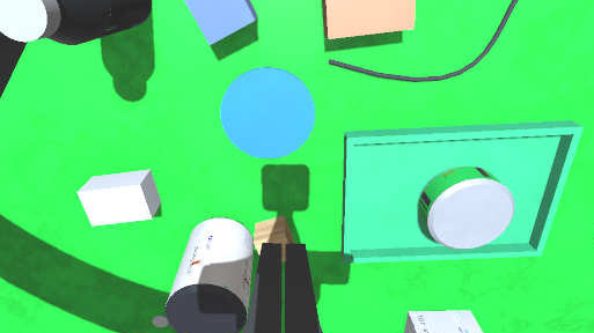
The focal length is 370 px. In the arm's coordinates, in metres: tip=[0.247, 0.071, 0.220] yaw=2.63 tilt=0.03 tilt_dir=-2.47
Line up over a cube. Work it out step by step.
Cube: at (220, 5)
Going straight down, the gripper lands at: (281, 77)
Error right in the picture ≈ -0.046 m
Error up in the picture ≈ 0.064 m
Picture right, in the arm's axes = (cos(yaw), sin(yaw)) = (cos(2.63), sin(2.63)) = (-0.872, 0.490)
Picture up, in the arm's axes = (-sin(yaw), cos(yaw)) = (-0.490, -0.872)
Move = error right × picture right + error up × picture up = -0.046 × (-0.872, 0.490) + 0.064 × (-0.490, -0.872) = (0.009, -0.078) m
Target = tip + move = (0.247, 0.071) + (0.009, -0.078) = (0.256, -0.007) m
Distance to move = √(0.009² + (-0.078)²) = 0.079 m
Lined up to begin with (within 0.02 m)? 0.079 ≥ 0.02, so no
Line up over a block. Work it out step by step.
Block: at (368, 4)
Going straight down, the gripper lands at: (281, 77)
Error right in the picture ≈ 0.068 m
Error up in the picture ≈ 0.063 m
Picture right, in the arm's axes = (cos(yaw), sin(yaw)) = (cos(2.63), sin(2.63)) = (-0.872, 0.490)
Picture up, in the arm's axes = (-sin(yaw), cos(yaw)) = (-0.490, -0.872)
Move = error right × picture right + error up × picture up = 0.068 × (-0.872, 0.490) + 0.063 × (-0.490, -0.872) = (-0.090, -0.022) m
Target = tip + move = (0.247, 0.071) + (-0.090, -0.022) = (0.157, 0.049) m
Distance to move = √((-0.090)² + (-0.022)²) = 0.093 m
Lined up to begin with (within 0.02 m)? 0.093 ≥ 0.02, so no
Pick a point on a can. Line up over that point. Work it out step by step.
Can: at (212, 282)
Going straight down, the gripper lands at: (281, 77)
Error right in the picture ≈ -0.061 m
Error up in the picture ≈ -0.156 m
Picture right, in the arm's axes = (cos(yaw), sin(yaw)) = (cos(2.63), sin(2.63)) = (-0.872, 0.490)
Picture up, in the arm's axes = (-sin(yaw), cos(yaw)) = (-0.490, -0.872)
Move = error right × picture right + error up × picture up = -0.061 × (-0.872, 0.490) + (-0.156) × (-0.490, -0.872) = (0.130, 0.106) m
Target = tip + move = (0.247, 0.071) + (0.130, 0.106) = (0.377, 0.177) m
Distance to move = √(0.130² + 0.106²) = 0.168 m
Lined up to begin with (within 0.02 m)? 0.168 ≥ 0.02, so no
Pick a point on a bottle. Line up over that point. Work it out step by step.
Bottle: at (68, 2)
Going straight down, the gripper lands at: (281, 77)
Error right in the picture ≈ -0.118 m
Error up in the picture ≈ 0.070 m
Picture right, in the arm's axes = (cos(yaw), sin(yaw)) = (cos(2.63), sin(2.63)) = (-0.872, 0.490)
Picture up, in the arm's axes = (-sin(yaw), cos(yaw)) = (-0.490, -0.872)
Move = error right × picture right + error up × picture up = -0.118 × (-0.872, 0.490) + 0.070 × (-0.490, -0.872) = (0.069, -0.119) m
Target = tip + move = (0.247, 0.071) + (0.069, -0.119) = (0.316, -0.048) m
Distance to move = √(0.069² + (-0.119)²) = 0.138 m
Lined up to begin with (within 0.02 m)? 0.138 ≥ 0.02, so no
